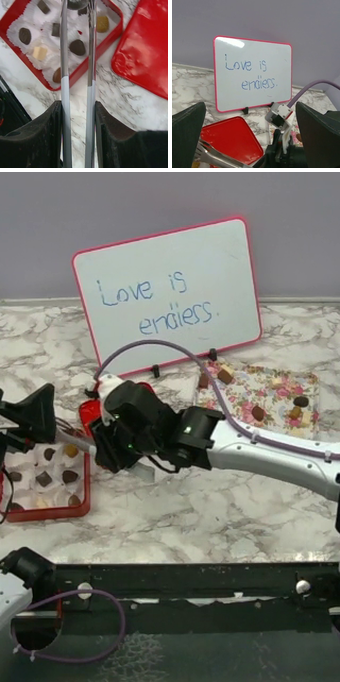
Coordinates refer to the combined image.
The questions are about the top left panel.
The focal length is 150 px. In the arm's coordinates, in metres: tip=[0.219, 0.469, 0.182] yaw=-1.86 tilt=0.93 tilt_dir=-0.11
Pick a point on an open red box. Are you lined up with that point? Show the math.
Open red box: pixel (3, 27)
Spot straight below the gripper: (100, 96)
Error right in the picture ~ -0.192 m
Error up in the picture ~ 0.144 m
Picture right, in the arm's axes = (cos(yaw), sin(yaw)) = (cos(-1.86), sin(-1.86)) = (-0.285, -0.958)
Picture up, in the arm's axes = (-sin(yaw), cos(yaw)) = (0.958, -0.285)
Move = error right * picture right + error up * picture up = -0.192 * (-0.285, -0.958) + 0.144 * (0.958, -0.285) = (0.193, 0.143) m
Goal = tip + move = (0.219, 0.469) + (0.193, 0.143) = (0.412, 0.612) m
Length of the move = sqrt(0.193**2 + 0.143**2) = 0.240 m
Lined up (within 0.02 m)? 0.240 >= 0.02, so no
